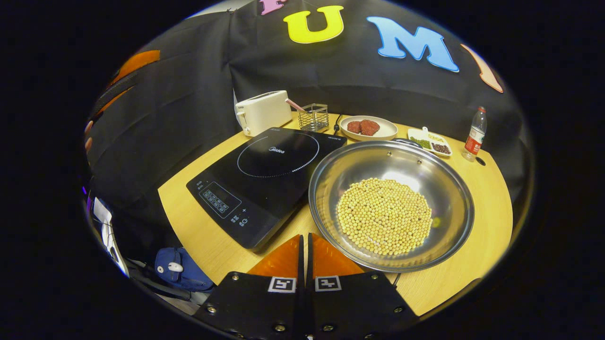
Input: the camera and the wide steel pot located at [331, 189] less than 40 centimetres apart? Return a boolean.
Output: true
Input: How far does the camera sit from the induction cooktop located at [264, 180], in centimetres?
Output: about 26.8 centimetres
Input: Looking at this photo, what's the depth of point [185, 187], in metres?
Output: about 0.349 metres
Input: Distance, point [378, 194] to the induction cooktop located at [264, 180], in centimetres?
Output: about 20.9 centimetres
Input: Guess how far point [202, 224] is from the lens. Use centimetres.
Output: about 24.6 centimetres
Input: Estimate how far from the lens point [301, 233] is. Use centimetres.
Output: about 22.7 centimetres
